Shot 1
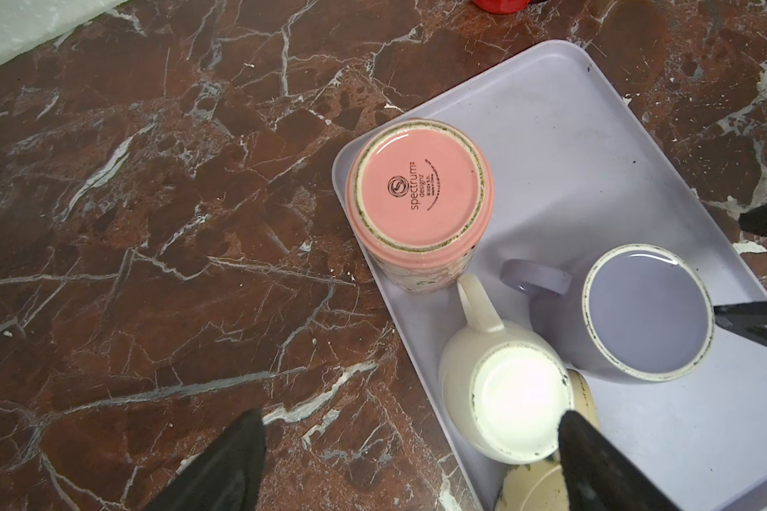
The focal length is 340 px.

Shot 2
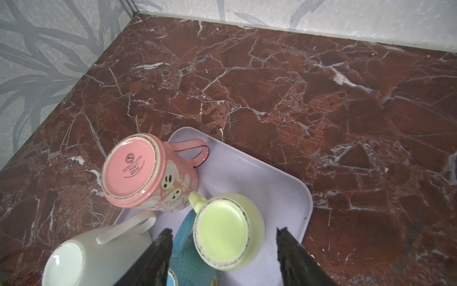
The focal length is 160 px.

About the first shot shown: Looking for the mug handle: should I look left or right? right
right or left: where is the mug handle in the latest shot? left
